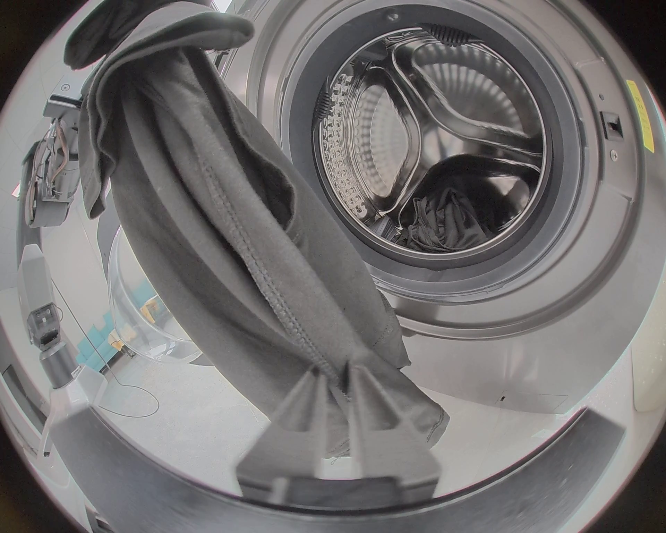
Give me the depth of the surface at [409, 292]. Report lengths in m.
Roughly 0.223 m.
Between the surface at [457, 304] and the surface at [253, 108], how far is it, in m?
Roughly 0.373 m.
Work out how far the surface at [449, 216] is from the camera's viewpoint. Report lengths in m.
Depth: 0.265 m.
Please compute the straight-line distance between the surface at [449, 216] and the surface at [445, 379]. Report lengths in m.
Roughly 0.296 m.
